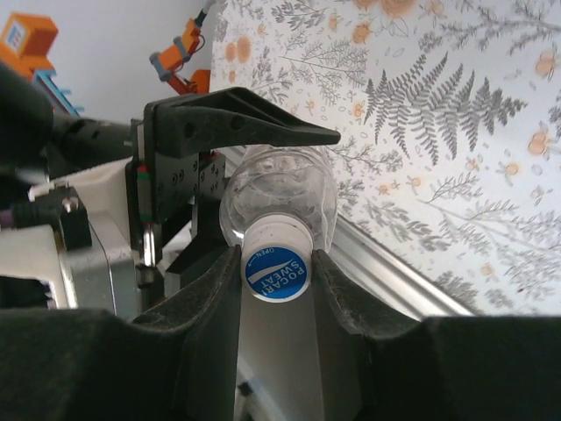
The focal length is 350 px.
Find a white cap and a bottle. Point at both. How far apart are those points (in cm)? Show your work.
White cap: at (277, 246), depth ≈ 13.8 cm
Bottle: at (279, 201), depth ≈ 17.8 cm
Offset across the image ≈ 1.9 cm
Depth offset = 17.8 − 13.8 = 4.0 cm
Distance = √(offset across the image² + depth offset²) = √(1.9² + 4.0²) = 4.4 cm
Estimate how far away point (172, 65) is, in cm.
66.0
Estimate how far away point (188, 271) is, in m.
0.19
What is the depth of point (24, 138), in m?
0.18
